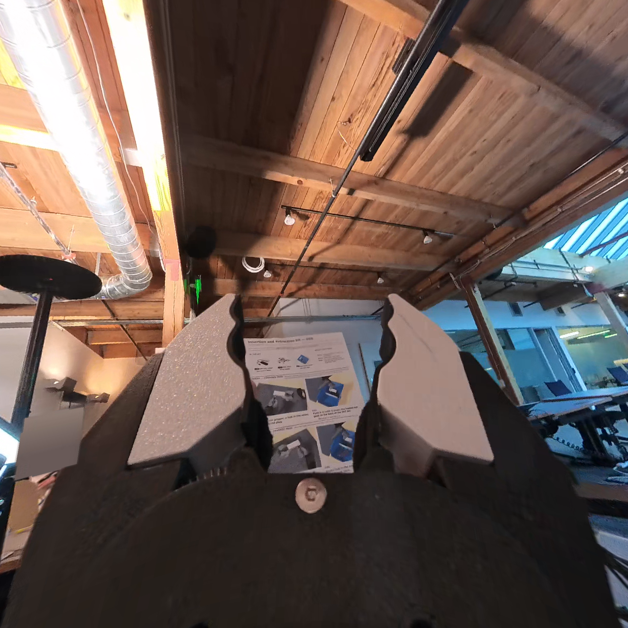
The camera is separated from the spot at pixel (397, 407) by 7 cm.
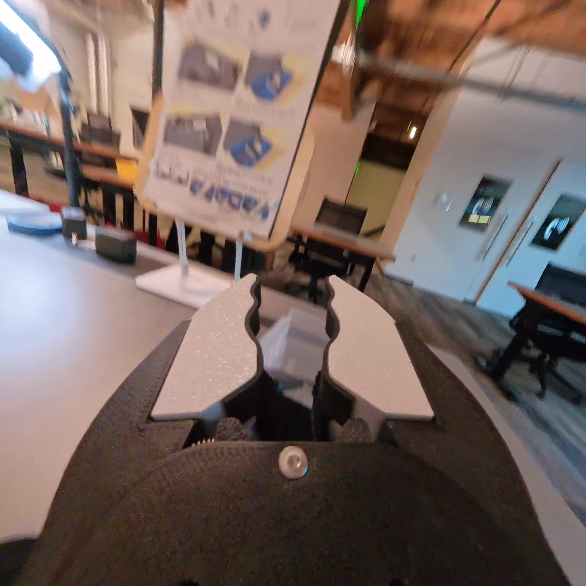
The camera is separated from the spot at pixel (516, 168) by 370 cm.
